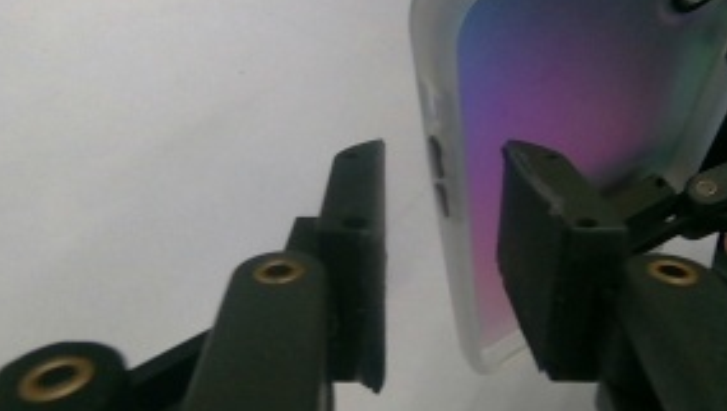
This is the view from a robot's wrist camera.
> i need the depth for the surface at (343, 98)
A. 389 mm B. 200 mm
A.
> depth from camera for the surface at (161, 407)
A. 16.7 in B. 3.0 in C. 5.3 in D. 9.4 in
B.
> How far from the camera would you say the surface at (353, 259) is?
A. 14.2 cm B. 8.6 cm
B.
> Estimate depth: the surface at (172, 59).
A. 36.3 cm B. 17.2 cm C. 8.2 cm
A.
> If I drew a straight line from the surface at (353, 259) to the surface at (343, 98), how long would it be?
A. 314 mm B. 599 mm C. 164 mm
A.
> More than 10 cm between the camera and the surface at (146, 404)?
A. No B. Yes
A.
